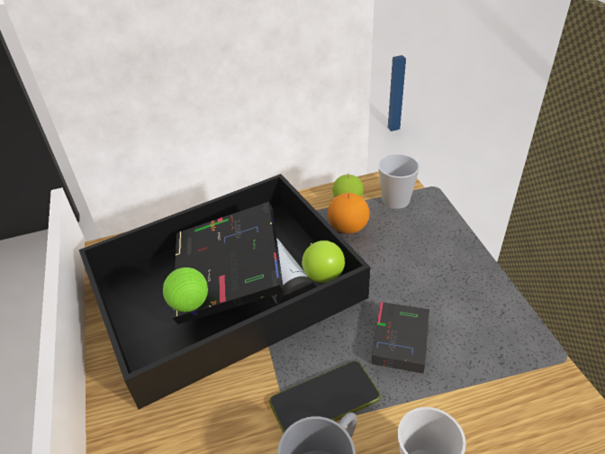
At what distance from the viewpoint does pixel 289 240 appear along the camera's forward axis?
994 mm

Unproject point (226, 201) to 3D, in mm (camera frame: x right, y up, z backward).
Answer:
(-145, 49, -992)

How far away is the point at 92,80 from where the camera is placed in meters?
1.053

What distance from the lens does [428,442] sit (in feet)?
2.217

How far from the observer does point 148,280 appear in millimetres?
932

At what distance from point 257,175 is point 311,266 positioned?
556 mm

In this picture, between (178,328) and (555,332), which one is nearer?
(178,328)

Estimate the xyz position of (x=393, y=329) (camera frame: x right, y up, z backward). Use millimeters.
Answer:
(138, -155, -805)

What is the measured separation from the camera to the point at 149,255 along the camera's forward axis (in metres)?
0.971

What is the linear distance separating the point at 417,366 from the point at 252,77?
719 millimetres

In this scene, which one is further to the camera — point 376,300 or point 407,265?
point 407,265

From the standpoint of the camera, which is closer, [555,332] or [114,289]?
[114,289]

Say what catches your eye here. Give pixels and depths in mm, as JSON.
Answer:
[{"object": "phone", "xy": [326, 395], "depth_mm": 743}, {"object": "cup", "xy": [397, 186], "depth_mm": 1006}, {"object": "box", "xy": [401, 337], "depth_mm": 793}, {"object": "mug", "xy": [320, 436], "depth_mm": 664}]

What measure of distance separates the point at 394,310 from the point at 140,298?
43.1 centimetres

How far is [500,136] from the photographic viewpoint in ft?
7.963

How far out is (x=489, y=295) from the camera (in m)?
0.878

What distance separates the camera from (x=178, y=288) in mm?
766

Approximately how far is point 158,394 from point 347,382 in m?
0.272
